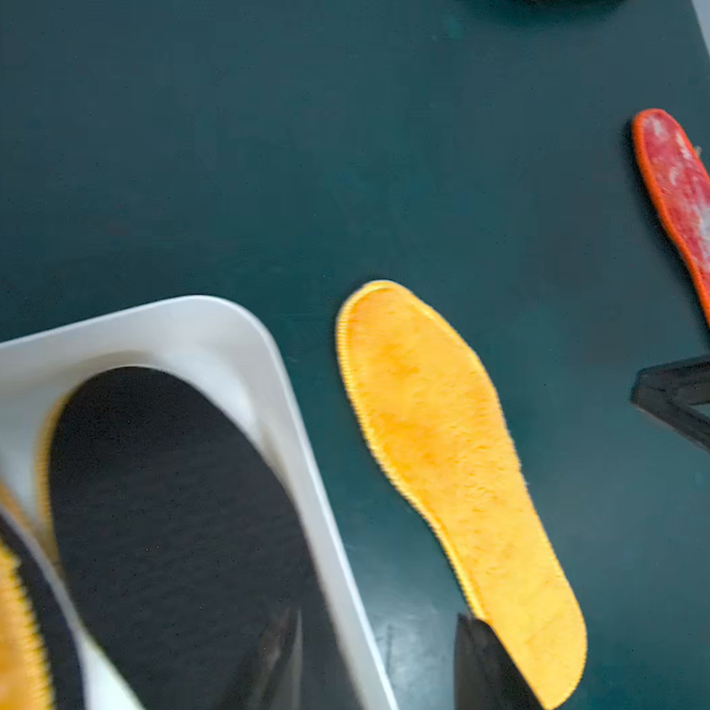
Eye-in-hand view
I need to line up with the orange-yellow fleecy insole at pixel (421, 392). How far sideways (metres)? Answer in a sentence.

To be in line with the orange-yellow fleecy insole at pixel (421, 392), the fingertips should slide 0.020 metres right.

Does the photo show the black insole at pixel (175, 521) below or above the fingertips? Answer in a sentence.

In the photo, the black insole at pixel (175, 521) is above the fingertips.

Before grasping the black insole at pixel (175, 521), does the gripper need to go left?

yes

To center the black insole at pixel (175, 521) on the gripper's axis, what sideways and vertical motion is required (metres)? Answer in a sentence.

To line the gripper up with the black insole at pixel (175, 521) in its own frame, it should move 0.074 metres left and 0.024 metres down.

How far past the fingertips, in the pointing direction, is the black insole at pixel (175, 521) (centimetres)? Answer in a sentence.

In the gripper's forward direction, the gap from the tips to the black insole at pixel (175, 521) measures 6.2 centimetres.

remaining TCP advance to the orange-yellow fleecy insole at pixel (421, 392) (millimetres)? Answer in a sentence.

Measured along the approach axis, the fingertips are short of the orange-yellow fleecy insole at pixel (421, 392) by 146 millimetres.

